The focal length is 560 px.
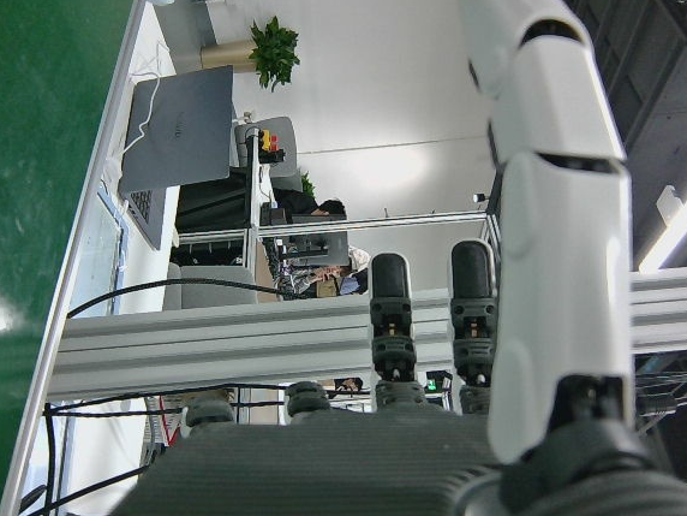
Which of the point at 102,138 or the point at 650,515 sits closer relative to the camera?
the point at 650,515

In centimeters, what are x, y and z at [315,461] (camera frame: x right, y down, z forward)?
(-0.4, 3.2, 8.8)

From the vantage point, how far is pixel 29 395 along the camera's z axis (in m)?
0.280

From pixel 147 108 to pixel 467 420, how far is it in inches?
48.06

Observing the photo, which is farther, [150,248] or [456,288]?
[150,248]

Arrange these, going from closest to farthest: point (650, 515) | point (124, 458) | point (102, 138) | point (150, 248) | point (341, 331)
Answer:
1. point (650, 515)
2. point (102, 138)
3. point (341, 331)
4. point (124, 458)
5. point (150, 248)

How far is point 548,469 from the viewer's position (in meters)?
0.072

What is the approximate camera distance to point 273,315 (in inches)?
17.76

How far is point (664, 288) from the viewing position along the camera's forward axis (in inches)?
17.51

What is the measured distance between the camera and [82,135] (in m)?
0.367

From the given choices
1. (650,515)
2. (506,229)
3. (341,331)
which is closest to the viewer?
(650,515)

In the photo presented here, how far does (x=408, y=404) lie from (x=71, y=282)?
0.231 meters

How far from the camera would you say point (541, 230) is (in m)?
0.078

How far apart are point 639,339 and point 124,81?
0.453 metres

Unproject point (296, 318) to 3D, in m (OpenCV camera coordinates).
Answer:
(-0.038, 0.049, 0.452)

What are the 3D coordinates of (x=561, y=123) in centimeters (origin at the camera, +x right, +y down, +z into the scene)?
(3.2, -2.0, 8.1)

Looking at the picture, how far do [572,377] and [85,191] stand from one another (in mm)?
355

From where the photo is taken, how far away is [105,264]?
0.838m

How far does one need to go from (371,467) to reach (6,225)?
0.260 metres

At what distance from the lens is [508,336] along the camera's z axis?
80 mm

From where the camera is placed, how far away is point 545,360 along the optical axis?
7.5cm

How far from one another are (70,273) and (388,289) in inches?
8.40

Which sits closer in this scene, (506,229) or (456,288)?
(506,229)
